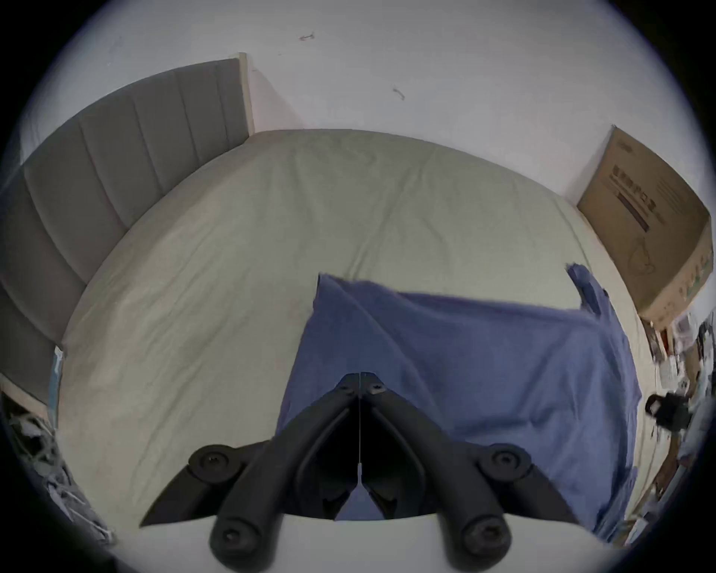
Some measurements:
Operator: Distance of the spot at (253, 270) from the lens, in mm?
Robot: 229 mm or so.
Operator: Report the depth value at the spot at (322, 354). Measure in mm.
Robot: Roughly 179 mm.
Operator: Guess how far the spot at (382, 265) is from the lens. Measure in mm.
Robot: About 243 mm.
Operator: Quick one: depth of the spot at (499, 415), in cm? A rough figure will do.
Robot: I'd estimate 14 cm.
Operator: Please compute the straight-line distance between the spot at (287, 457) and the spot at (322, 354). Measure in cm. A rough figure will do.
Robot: It comes to 13 cm.
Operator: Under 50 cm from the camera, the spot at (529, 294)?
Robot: yes
